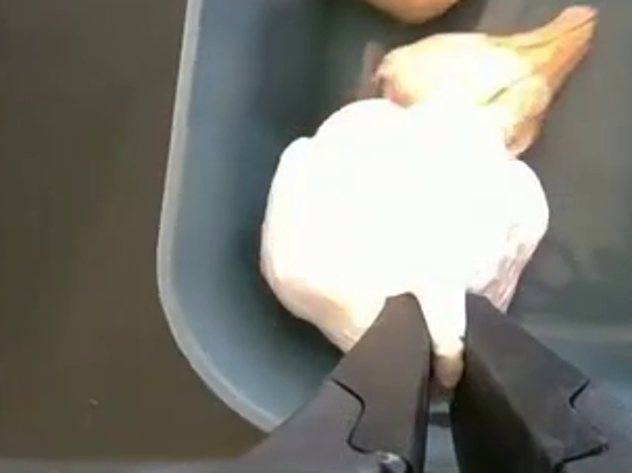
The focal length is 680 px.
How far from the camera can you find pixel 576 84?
18.4 cm

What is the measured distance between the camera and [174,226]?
5.01 inches

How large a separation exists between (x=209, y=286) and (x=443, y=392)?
58mm

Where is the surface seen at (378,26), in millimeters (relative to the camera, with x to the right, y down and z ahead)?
(18, -61, 193)

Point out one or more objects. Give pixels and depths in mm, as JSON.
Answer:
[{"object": "white garlic bulb", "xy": [405, 223], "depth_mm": 118}]

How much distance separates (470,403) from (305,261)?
0.05 metres

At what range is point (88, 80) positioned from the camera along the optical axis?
21.5 centimetres

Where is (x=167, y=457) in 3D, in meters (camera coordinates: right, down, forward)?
(-0.043, 0.065, 0.206)

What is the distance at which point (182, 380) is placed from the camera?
20.7 centimetres

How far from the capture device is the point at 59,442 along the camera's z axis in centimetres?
21.3

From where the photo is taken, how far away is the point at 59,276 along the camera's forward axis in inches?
8.45

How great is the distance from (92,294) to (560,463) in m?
0.18

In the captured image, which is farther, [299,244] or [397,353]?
[299,244]

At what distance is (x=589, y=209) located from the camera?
182 millimetres

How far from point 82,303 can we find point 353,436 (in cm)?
16.8

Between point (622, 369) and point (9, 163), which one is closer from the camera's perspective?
point (622, 369)

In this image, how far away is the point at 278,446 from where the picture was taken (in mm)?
62

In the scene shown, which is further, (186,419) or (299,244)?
(186,419)
